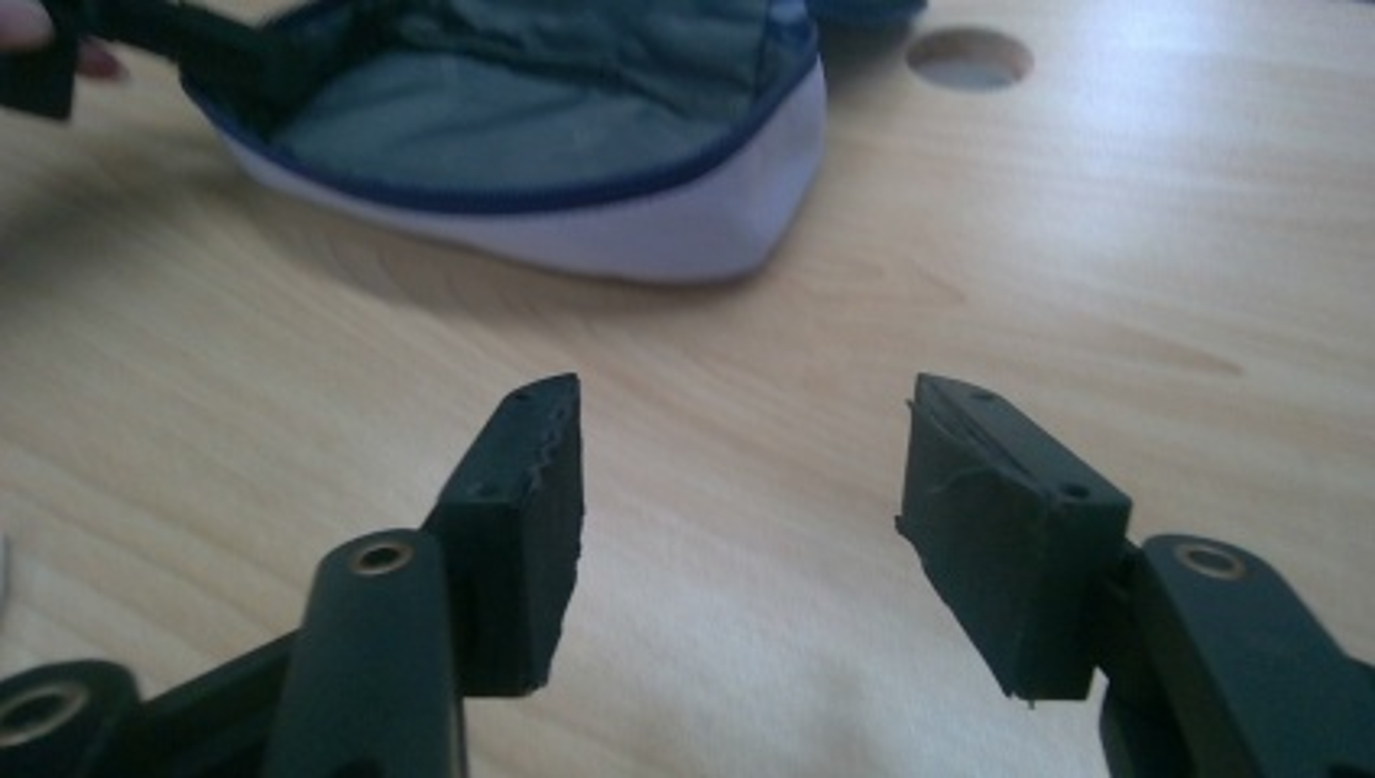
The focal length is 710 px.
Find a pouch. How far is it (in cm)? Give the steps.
Location: (585, 137)
Endpoints: (225, 141), (822, 141)
Size in the image = 822 - 225 = 597 px
Real size ~ 20.3 cm
Distance from the camera = focal length * real size / size in the image = 710 * 20.3 / 597 = 24.1 cm
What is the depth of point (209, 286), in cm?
23.8
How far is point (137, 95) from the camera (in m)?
0.319
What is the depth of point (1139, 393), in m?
0.183
